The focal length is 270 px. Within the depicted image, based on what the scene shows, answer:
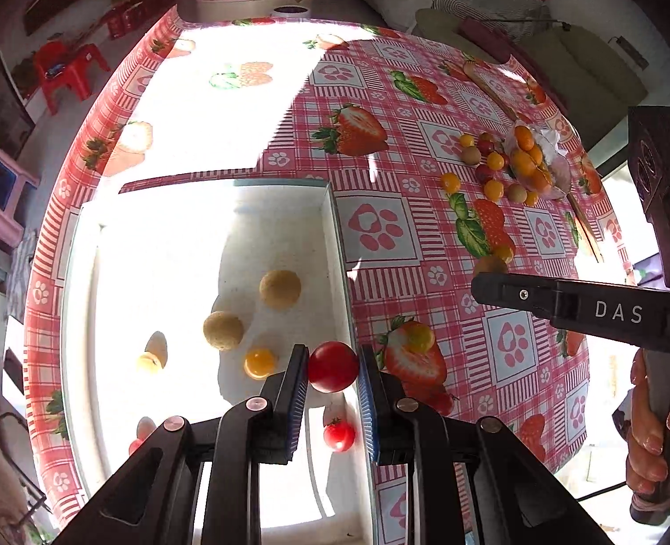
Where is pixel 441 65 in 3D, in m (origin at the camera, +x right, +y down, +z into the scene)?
(0.204, -0.398, 0.384)

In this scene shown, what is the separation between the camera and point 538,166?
12.07 inches

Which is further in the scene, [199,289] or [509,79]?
[509,79]

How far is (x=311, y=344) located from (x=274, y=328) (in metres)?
0.028

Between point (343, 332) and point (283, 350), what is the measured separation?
43 millimetres

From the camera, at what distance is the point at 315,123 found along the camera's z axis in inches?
10.20

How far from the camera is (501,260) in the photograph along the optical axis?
23.3cm

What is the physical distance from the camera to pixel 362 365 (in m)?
0.106

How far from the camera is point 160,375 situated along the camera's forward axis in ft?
0.504

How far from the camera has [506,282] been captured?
5.21 inches

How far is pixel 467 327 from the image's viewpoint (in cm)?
21.6

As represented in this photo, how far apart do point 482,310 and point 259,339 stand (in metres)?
0.192

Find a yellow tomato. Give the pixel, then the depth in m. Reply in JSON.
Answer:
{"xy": [260, 362], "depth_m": 0.160}

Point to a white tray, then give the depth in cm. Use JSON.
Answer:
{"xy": [331, 228], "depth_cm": 19.2}

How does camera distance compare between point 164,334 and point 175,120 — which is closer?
point 164,334

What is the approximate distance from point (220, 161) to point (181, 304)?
13.4 cm

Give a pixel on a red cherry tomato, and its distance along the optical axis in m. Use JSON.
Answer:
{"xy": [333, 366], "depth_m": 0.112}

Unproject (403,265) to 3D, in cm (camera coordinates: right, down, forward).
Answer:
(5.6, -0.6, 22.2)

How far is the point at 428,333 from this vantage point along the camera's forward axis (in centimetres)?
19.1

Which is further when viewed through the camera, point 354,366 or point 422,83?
point 422,83
